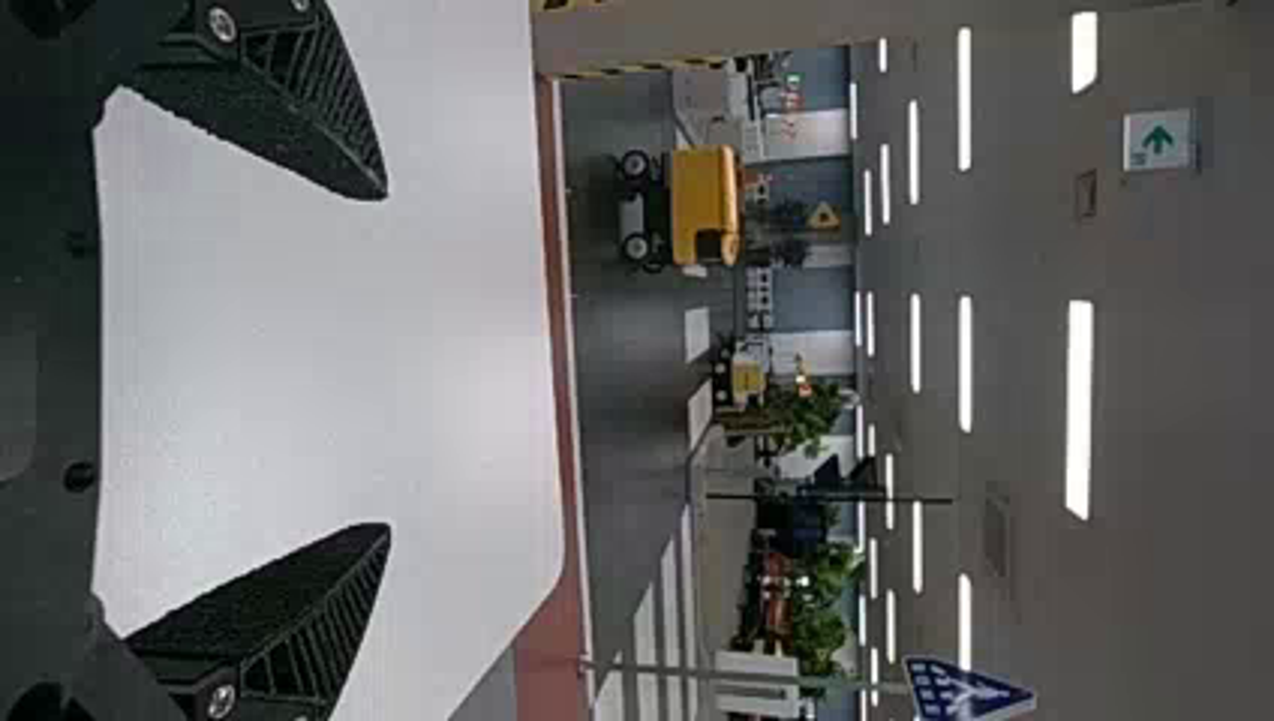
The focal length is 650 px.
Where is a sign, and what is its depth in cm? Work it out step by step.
Location: (938, 683)
Edge pixels: (914, 689), (1026, 689)
Span in the image = 1026 - 914 = 112 px
Physical span ≈ 48.0 cm
Distance = focal length · physical span / span in the image = 650 · 48.0 / 112 = 278.6 cm
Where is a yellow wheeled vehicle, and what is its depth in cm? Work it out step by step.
Location: (677, 187)
Edge pixels: (676, 152), (681, 263)
Span in the image = √((681 - 676)² + (263 - 152)²) = 111 px
Physical span ≈ 70.8 cm
Distance = focal length · physical span / span in the image = 650 · 70.8 / 111 = 414.6 cm
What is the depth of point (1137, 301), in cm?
313.1
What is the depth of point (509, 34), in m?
0.595
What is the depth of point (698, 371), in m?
7.842
